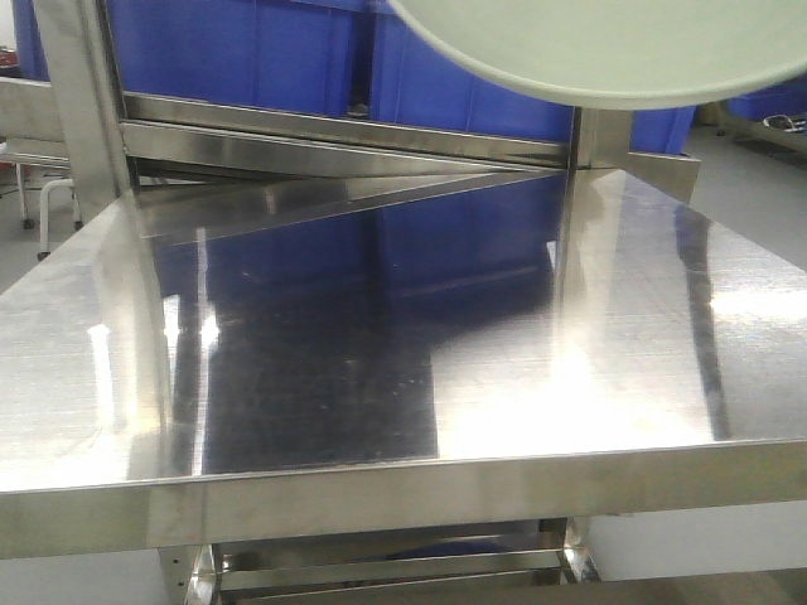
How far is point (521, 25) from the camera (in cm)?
25.6
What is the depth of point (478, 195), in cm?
88.7
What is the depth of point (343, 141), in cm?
82.0
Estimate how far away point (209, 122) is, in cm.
79.1
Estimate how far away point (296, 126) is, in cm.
80.4
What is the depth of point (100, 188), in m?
0.760
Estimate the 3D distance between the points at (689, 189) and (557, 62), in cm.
72.6
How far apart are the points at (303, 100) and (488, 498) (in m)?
0.754
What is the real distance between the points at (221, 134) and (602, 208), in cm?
50.1
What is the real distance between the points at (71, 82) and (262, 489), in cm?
63.5
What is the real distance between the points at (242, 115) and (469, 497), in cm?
64.7
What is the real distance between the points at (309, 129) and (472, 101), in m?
0.223
